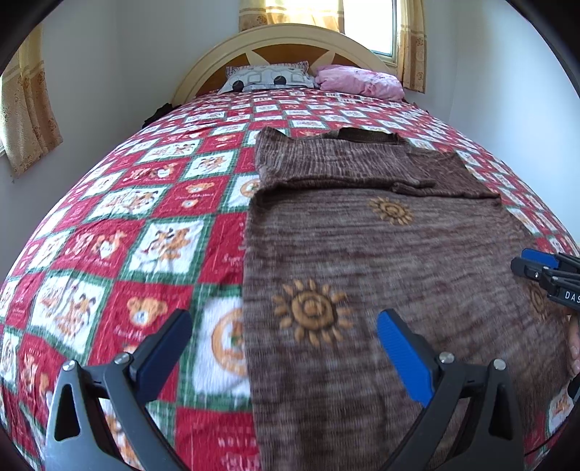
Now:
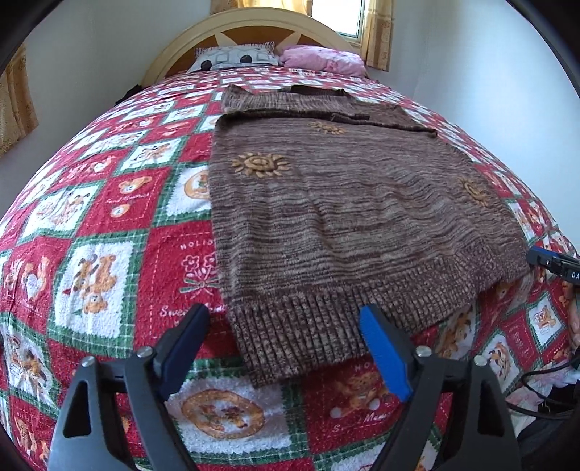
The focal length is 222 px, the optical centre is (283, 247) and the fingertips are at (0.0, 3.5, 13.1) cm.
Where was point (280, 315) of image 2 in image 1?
out of view
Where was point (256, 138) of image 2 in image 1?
[305, 239]
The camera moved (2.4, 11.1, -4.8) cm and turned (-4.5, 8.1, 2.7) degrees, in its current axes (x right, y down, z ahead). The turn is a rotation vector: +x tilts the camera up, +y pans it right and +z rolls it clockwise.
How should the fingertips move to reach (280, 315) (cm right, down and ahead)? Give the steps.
In image 1: out of view, so can't triangulate
Depth by eye ≈ 11.1 cm
Right of the camera = (x - centre x) × depth / focal length = (280 - 283) × 11.1 / 222 = -0.1 cm
Down from the camera = (y - centre y) × depth / focal length = (315 - 247) × 11.1 / 222 = 3.4 cm
From the fingertips = (right, down, depth) - fingertips = (-0.1, 3.4, 11.1) - (0.0, 3.5, 13.1) = (-0.1, -0.1, -2.0) cm
Between the fingers? yes
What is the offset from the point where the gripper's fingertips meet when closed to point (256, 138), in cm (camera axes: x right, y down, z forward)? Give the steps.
In image 1: (305, 239)
Lens distortion: too large to triangulate
Depth by eye ≈ 25.0 cm
Right of the camera ≈ -3.3 cm
Down from the camera ≈ -13.5 cm
From the fingertips = (right, down, depth) - fingertips = (-3.3, -13.5, 25.0) - (0.0, 3.5, 13.1) = (-3.3, -17.0, 11.9) cm
Between the fingers? no
